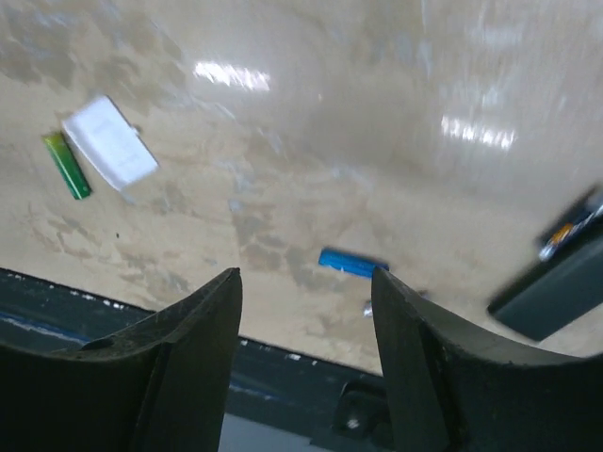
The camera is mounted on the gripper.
Q: distance gripper fingertips→the blue battery at (361, 266)?
A: 88 mm
Q: How far away from the fingertips is the green battery at (63, 157)?
A: 181 mm
